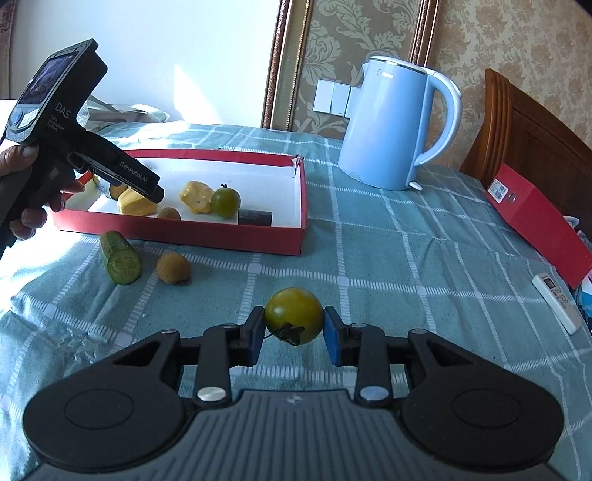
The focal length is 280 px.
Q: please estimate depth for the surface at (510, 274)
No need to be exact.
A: about 13 in
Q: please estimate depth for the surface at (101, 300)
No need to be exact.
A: about 8 in
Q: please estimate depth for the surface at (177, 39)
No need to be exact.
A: about 24 in
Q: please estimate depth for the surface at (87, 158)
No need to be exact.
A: about 7 in
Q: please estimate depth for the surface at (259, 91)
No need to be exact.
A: about 28 in
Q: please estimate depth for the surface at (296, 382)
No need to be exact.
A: about 7 in
